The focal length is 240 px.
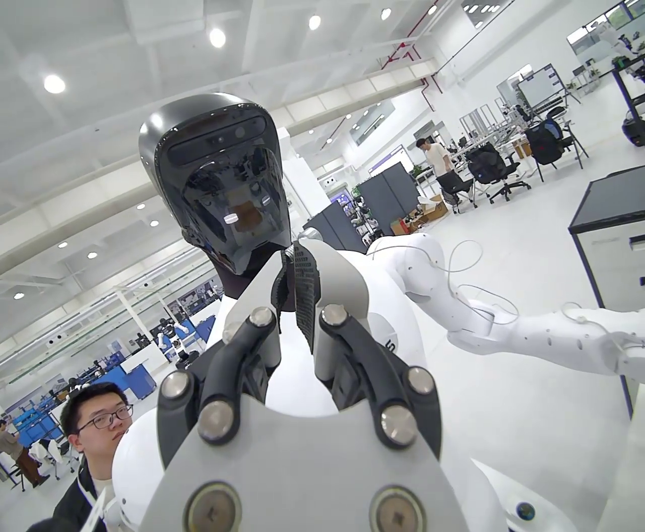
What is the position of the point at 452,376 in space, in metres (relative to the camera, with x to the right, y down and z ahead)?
(0.893, 0.738, 1.451)

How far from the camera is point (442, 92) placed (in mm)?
6128

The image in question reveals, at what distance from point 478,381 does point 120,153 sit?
6.312 m

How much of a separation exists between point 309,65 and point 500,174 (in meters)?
4.544

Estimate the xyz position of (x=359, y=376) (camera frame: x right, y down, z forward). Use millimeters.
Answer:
(15, 36, 72)

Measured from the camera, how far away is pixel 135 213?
17.655ft

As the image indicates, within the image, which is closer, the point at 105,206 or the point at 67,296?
the point at 105,206

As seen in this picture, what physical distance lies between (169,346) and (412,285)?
517.7 centimetres

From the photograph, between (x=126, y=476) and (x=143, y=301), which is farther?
(x=143, y=301)

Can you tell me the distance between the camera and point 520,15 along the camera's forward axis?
12.811 feet

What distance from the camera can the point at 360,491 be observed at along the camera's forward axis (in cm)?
4.7

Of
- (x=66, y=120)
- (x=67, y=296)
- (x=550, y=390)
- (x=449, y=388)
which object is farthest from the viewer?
(x=67, y=296)

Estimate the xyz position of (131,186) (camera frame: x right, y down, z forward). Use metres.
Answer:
(-3.348, -1.351, 4.532)

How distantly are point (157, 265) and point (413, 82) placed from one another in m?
8.316

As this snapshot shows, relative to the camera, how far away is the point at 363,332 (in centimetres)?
8.1

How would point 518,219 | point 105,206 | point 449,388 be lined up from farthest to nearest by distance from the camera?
point 105,206 → point 518,219 → point 449,388

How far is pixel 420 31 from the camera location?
5.511 metres

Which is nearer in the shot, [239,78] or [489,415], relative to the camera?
[489,415]

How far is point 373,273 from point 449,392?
146.4cm

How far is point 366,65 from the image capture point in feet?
19.516

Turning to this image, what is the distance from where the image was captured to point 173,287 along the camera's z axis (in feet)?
19.640

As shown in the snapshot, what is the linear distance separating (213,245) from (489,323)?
55.8 cm

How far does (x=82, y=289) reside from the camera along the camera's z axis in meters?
5.752
